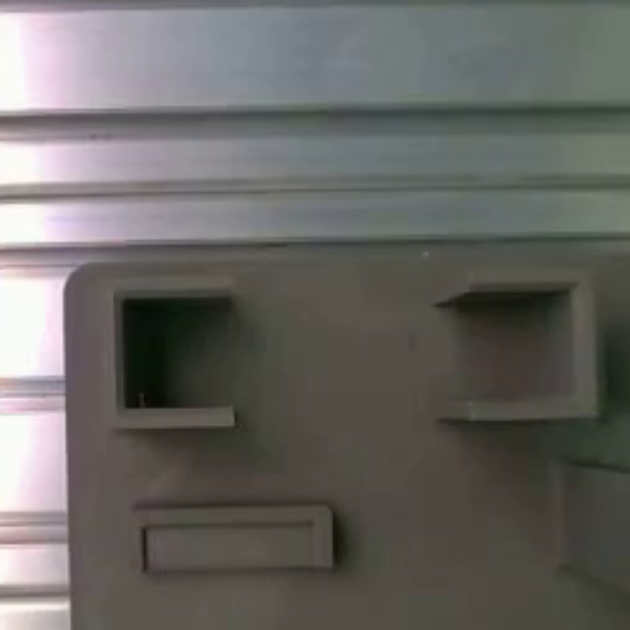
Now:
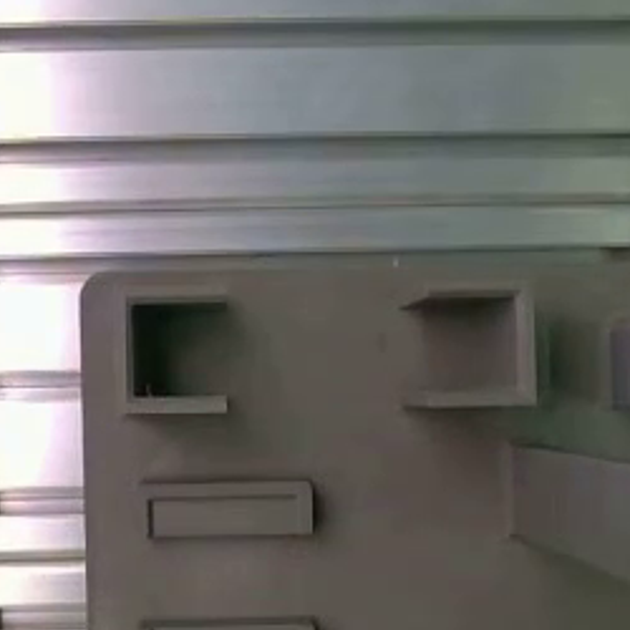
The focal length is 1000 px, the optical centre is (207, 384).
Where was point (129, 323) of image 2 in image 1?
[119, 323]
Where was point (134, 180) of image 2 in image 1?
[125, 159]
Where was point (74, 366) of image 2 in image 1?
[57, 372]
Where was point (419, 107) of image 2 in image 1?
[452, 75]
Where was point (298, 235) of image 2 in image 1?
[314, 222]
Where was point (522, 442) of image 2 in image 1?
[573, 459]
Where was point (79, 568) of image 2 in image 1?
[63, 605]
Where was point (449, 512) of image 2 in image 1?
[489, 540]
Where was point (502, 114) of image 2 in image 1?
[547, 84]
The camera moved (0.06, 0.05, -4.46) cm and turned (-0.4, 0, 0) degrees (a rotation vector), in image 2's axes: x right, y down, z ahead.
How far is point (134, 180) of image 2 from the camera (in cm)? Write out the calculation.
In image 1: (125, 159)
Lens distortion: small
Without the rotation = (125, 159) rotated by (0.4, 0, 0) degrees = (125, 152)
Shift in y = 152 - 180 = -28 px
Pixels from centre = 152 - 384 = -232 px
Depth = (focal length × move down - pixels from centre × move ahead) / shift = (1000 × 0.05 - (-232) × (-4.46)) / (-28) = (50 - 1034.72) / (-28) = -984.72 / (-28) = 35.2 cm
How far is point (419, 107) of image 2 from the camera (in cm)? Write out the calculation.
In image 1: (452, 75)
Lens distortion: small
Without the rotation = (452, 75) rotated by (0.4, 0, 0) degrees = (453, 67)
Shift in y = 67 - 107 = -40 px
Pixels from centre = 67 - 384 = -317 px
Depth = (focal length × move down - pixels from centre × move ahead) / shift = (1000 × 0.05 - (-317) × (-4.46)) / (-40) = (50 - 1413.82) / (-40) = -1363.82 / (-40) = 34.1 cm
